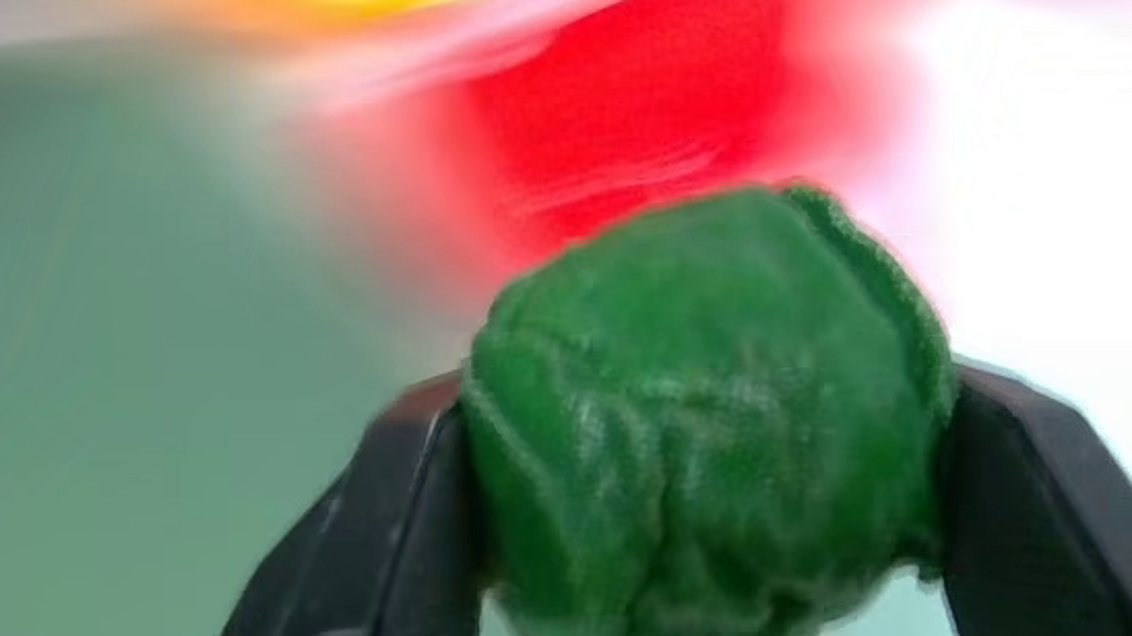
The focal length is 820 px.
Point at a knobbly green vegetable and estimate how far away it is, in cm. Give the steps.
Location: (707, 428)
Endpoints: (492, 563), (935, 315)
Size in pixels = √((935 − 492)² + (563 − 315)²) = 508 px
Physical size ≈ 5.0 cm
Depth = focal length × physical size / size in pixels = 820 × 5.0 / 508 = 8.1 cm
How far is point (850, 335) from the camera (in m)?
0.080
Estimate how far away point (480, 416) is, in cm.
7.7
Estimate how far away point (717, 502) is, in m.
0.073
